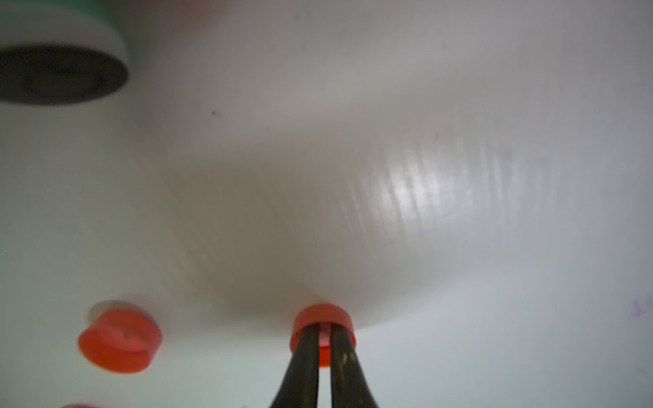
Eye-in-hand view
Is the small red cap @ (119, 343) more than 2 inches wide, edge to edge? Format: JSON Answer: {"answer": false}
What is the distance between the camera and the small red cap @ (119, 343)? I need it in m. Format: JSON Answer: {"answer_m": 0.091}
